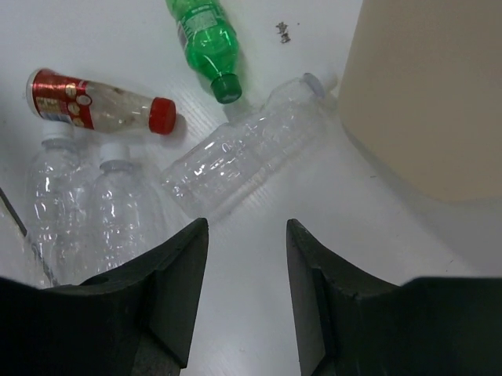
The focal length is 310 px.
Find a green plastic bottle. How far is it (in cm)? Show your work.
Pixel: (206, 34)
Opposite edges: (186, 55), (236, 38)
Size in the image = √((236 − 186)² + (55 − 38)²) = 53 px
Actual size ≈ 5.7 cm
Distance = focal length × actual size ÷ size in the image = 310 × 5.7 ÷ 53 = 33.3 cm
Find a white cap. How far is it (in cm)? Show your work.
Pixel: (112, 150)
Opposite edges: (100, 154), (128, 150)
Size in the image = √((128 − 100)² + (154 − 150)²) = 28 px
Actual size ≈ 2.9 cm
Distance = focal length × actual size ÷ size in the image = 310 × 2.9 ÷ 28 = 32.1 cm
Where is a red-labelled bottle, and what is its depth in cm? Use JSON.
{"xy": [102, 107], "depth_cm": 32.2}
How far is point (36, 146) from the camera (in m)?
0.370
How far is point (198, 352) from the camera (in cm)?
31.1
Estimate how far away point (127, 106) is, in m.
0.325
